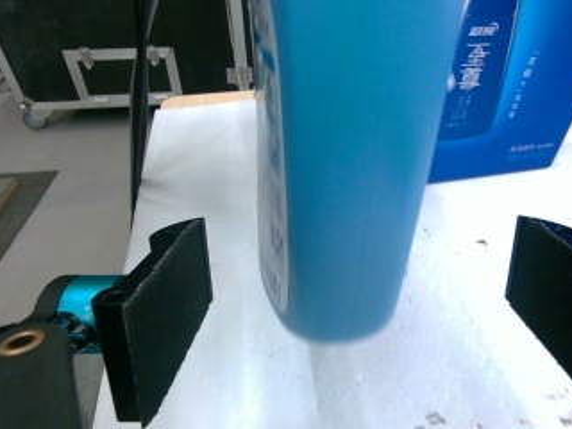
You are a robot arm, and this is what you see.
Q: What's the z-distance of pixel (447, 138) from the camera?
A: 12.4 inches
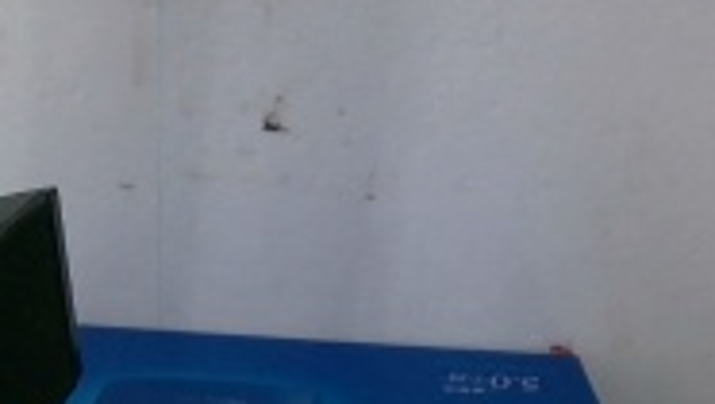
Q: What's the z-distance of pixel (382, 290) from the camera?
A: 12.2 inches
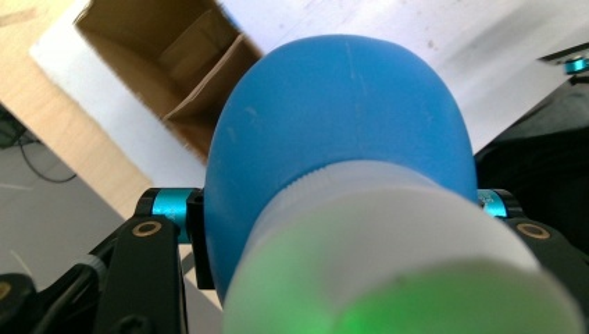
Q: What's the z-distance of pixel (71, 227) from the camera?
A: 44.3 inches
